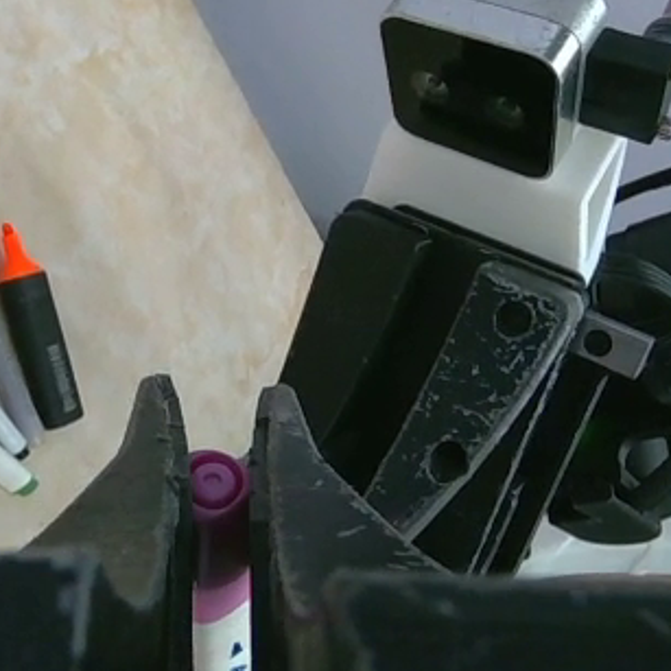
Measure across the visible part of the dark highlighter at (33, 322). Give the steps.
Physical span ≈ 10.0 cm
Opposite edges: (2, 224), (65, 424)
Apparent span = √((65 − 2)² + (424 − 224)²) = 210 px
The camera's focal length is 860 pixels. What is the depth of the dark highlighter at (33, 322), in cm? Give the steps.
Depth = focal length × physical span / apparent span = 860 × 10.0 / 210 = 41.0 cm
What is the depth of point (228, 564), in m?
0.111
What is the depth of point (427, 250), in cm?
19.4
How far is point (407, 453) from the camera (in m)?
0.179
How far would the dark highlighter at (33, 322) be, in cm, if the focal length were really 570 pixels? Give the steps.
Depth = focal length × physical span / apparent span = 570 × 10.0 / 210 = 27.1 cm
